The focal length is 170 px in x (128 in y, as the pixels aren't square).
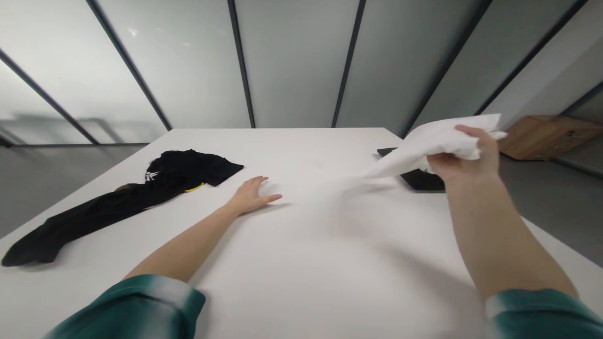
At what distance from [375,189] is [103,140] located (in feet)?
11.340

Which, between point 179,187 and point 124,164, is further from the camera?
point 124,164

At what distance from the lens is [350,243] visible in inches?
14.37

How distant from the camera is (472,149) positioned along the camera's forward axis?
232 millimetres

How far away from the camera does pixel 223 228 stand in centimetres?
36.6

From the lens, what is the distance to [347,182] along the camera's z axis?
0.572 meters

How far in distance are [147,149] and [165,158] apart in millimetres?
178

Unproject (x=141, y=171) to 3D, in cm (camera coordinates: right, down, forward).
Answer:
(-58.8, 0.9, 59.3)

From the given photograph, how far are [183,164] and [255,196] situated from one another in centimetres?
35.6

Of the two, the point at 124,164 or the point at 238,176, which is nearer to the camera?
the point at 238,176

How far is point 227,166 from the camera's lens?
0.593m

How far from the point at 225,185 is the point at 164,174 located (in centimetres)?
20.2

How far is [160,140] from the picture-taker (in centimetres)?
75.0

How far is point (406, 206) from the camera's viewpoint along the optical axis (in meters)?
0.466

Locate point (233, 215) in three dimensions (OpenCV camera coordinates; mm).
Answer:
(-161, 144, 390)

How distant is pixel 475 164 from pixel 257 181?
431 millimetres

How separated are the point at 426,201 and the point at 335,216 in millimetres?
265

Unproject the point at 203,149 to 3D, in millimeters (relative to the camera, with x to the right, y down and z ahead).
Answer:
(-416, -113, 696)

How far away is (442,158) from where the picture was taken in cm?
30.3

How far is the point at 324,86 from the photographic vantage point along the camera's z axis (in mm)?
1818
